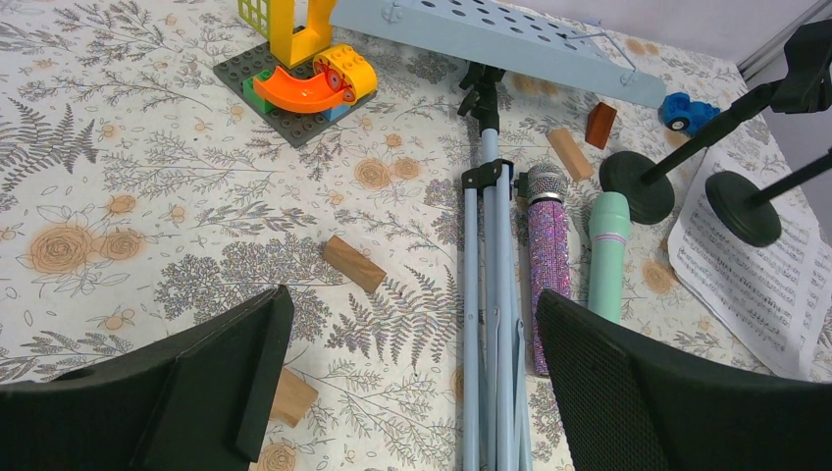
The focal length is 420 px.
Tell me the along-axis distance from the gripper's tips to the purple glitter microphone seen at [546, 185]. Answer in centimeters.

26.5 cm

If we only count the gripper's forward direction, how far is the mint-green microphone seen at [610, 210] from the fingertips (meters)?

0.260 m

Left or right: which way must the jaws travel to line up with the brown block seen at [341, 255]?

left

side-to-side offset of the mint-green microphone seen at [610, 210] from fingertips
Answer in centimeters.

right 22.6 cm

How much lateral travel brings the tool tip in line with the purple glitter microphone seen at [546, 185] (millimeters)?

right 145 mm

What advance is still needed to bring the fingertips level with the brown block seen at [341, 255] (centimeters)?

15.0 cm

